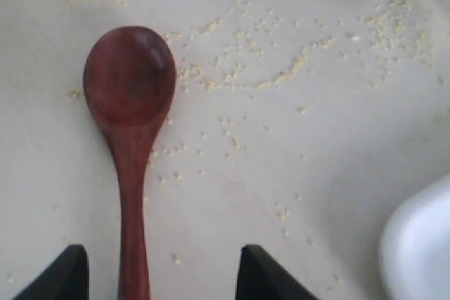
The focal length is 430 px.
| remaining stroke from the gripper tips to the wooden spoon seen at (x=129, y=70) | 9.5 cm |
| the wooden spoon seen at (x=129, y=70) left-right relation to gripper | left |
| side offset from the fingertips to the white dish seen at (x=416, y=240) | 9.4 cm right |
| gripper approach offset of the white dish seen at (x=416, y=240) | 3.9 cm |
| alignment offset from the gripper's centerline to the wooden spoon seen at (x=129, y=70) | 1.5 cm left, 4.1 cm up |
